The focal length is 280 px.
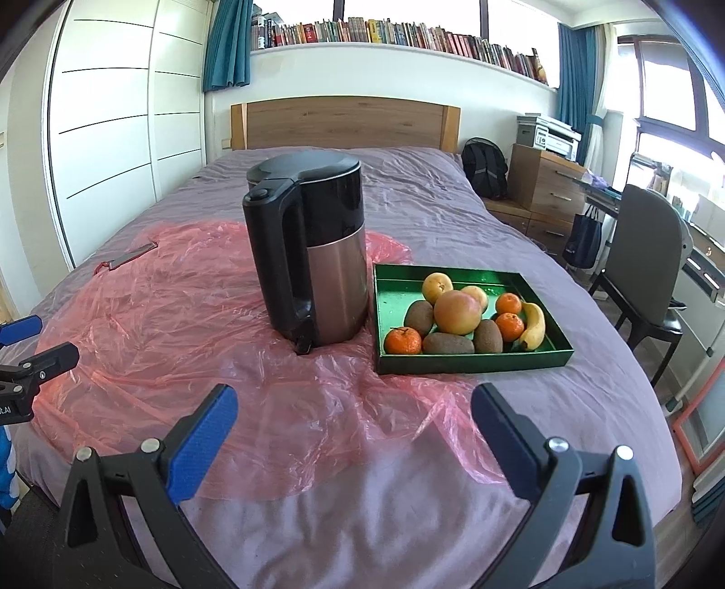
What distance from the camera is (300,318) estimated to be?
0.985ft

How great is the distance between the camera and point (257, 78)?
1393 millimetres

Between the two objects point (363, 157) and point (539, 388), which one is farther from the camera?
point (363, 157)

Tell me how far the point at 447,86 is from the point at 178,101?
70.23 inches

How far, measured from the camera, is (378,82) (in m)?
1.413

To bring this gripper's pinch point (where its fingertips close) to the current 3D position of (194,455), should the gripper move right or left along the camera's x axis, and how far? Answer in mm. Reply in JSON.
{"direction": "left", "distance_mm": 51}

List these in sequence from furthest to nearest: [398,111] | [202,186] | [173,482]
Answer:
[398,111] > [202,186] > [173,482]

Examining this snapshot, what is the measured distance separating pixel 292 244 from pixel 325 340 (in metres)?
0.151

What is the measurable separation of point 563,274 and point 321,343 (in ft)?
2.129

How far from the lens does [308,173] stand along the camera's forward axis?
0.799 ft

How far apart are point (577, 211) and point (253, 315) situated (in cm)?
207.8

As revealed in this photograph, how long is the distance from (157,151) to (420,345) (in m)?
1.747

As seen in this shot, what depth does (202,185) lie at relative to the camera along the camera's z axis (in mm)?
1159

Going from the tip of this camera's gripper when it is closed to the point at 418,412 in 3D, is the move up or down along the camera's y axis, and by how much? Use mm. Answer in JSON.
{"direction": "down", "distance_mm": 69}

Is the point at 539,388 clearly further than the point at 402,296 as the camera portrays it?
No

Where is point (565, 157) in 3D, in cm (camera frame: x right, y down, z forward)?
(142.9, -99.1, 128.5)

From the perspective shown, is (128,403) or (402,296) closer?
(128,403)

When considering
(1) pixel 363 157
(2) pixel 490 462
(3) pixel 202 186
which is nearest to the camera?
(2) pixel 490 462

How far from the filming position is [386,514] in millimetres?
186

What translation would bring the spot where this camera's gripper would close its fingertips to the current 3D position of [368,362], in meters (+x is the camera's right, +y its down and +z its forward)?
(0.016, 0.034, 0.201)

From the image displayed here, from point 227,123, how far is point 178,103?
455 mm

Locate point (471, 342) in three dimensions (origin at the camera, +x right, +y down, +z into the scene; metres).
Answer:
(0.154, 0.050, 0.339)

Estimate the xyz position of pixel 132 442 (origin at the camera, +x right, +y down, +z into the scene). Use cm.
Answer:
(-24.4, 15.3, 20.7)

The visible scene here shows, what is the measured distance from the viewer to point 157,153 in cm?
115.2

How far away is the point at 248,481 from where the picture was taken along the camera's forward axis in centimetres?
20.7

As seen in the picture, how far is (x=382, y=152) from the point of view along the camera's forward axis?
4.580 feet

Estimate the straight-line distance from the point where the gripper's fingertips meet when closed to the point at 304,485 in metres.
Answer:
0.158
